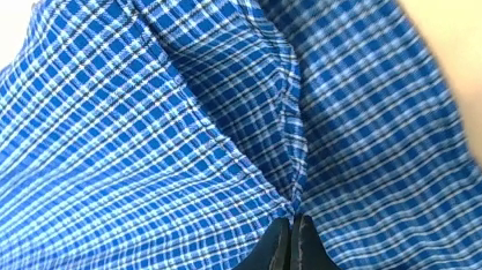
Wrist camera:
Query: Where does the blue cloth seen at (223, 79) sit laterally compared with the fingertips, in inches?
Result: left 1.0 inches
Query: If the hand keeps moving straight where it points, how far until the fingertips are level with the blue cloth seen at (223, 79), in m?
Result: about 0.047 meters
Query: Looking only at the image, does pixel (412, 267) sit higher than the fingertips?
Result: no
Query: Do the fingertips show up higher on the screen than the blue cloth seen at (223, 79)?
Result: no
